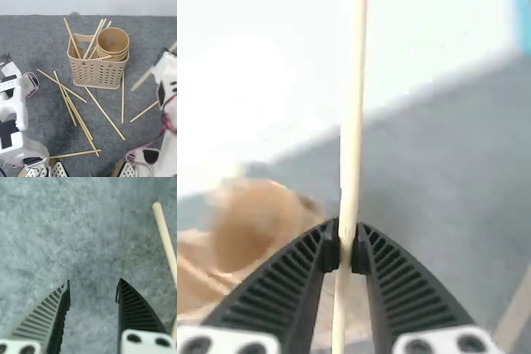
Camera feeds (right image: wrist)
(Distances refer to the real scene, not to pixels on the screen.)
| dist pixel [444, 156] to pixel [323, 11] | 24.3 cm. |
| pixel [446, 108] depth (from camera) | 49.2 cm. |
| pixel [286, 172] camera range | 54.4 cm. |
| lens-to-pixel [212, 34] distance | 41.6 cm. |
| distance camera to pixel [491, 80] | 49.2 cm. |
| true distance pixel [491, 80] to pixel [212, 34] | 38.8 cm. |
